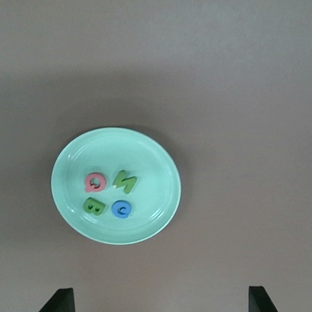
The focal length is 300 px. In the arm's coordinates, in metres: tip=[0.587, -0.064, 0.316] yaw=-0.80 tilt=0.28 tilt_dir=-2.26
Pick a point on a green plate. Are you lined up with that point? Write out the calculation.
Green plate: at (158, 192)
Spot straight below the gripper: (164, 148)
Error right in the picture ≈ -0.013 m
Error up in the picture ≈ -0.081 m
Picture right, in the arm's axes = (cos(yaw), sin(yaw)) = (cos(-0.80), sin(-0.80)) = (0.697, -0.717)
Picture up, in the arm's axes = (-sin(yaw), cos(yaw)) = (0.717, 0.697)
Move = error right * picture right + error up * picture up = -0.013 * (0.697, -0.717) + (-0.081) * (0.717, 0.697) = (-0.067, -0.047) m
New position = tip + move = (0.587, -0.064) + (-0.067, -0.047) = (0.520, -0.111) m
Length of the move = sqrt((-0.067)^2 + (-0.047)^2) = 0.082 m
Lined up (within 0.02 m)? 0.082 >= 0.02, so no
